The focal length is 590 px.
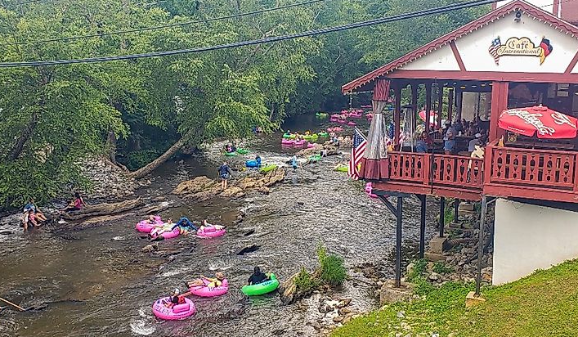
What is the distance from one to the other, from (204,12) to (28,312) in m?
34.8

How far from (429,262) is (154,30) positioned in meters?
25.0

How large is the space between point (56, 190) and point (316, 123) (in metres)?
38.0

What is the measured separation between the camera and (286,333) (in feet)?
55.2

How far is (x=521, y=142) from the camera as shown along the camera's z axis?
18.5 meters

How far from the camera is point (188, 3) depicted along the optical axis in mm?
57212

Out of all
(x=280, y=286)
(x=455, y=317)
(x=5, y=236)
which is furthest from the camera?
(x=5, y=236)

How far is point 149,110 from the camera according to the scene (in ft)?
130

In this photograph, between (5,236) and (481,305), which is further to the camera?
(5,236)

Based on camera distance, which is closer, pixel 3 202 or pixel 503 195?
pixel 503 195

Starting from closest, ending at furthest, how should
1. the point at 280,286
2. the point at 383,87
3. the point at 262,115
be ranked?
the point at 383,87 → the point at 280,286 → the point at 262,115

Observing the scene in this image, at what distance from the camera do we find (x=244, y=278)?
2115cm

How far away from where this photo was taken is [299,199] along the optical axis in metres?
32.0

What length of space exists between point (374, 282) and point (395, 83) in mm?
6749

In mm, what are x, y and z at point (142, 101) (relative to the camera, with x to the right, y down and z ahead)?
(-9605, -4429, 38506)

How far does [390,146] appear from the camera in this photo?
18.2 metres

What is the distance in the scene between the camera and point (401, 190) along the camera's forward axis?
16.9 metres

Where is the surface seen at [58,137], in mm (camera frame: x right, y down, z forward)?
(-11585, -1583, 29495)

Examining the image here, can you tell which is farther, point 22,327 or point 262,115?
point 262,115

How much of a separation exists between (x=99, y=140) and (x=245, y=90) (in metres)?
9.94

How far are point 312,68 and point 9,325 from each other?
48.4 m

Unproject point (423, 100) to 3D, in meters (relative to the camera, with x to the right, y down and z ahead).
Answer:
(12.73, -6.45, 55.45)

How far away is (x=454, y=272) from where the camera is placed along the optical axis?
18157 millimetres
